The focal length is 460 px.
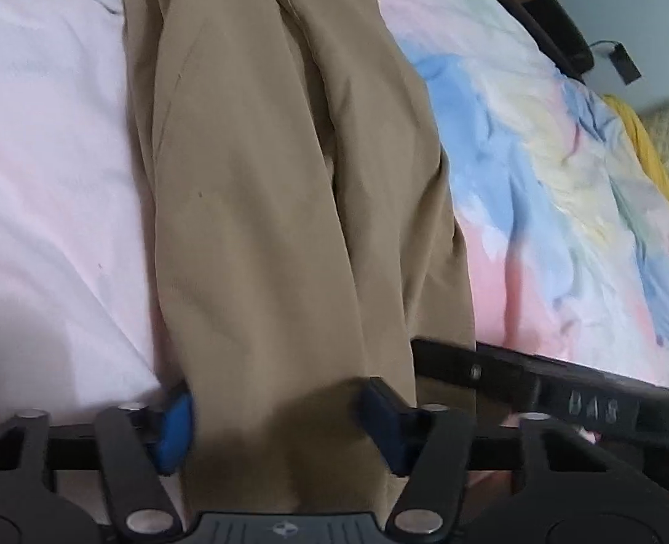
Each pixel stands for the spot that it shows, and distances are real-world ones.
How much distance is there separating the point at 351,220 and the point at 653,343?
94.5 cm

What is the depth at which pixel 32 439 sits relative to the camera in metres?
0.073

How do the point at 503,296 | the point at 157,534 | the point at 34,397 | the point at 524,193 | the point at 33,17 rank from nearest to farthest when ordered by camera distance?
the point at 157,534 → the point at 34,397 → the point at 33,17 → the point at 503,296 → the point at 524,193

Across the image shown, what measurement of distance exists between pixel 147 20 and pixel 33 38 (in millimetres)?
55

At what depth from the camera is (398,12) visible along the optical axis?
1.349ft

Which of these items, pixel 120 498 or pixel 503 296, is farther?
pixel 503 296

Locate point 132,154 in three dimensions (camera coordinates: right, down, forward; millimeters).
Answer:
(-78, -47, 163)

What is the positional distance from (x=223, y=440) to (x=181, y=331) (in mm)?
35

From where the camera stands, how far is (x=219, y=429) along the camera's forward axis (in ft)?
0.417

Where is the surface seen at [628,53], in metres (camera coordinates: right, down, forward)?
(1.362, -0.978, 1.592)

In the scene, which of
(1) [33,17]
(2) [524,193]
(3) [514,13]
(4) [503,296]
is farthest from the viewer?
(3) [514,13]

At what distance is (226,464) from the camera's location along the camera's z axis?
0.417ft

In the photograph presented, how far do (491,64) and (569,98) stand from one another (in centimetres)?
64.0

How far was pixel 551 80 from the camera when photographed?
36.40 inches

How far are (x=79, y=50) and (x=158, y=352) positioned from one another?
0.448ft

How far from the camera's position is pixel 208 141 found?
149 millimetres

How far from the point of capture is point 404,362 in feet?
0.614

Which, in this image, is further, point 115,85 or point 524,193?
point 524,193

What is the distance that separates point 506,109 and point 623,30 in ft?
5.907

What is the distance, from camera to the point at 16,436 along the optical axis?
0.247 feet

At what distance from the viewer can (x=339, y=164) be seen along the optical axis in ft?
0.691

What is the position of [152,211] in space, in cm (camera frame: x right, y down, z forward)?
(-6.8, -2.3, 16.2)
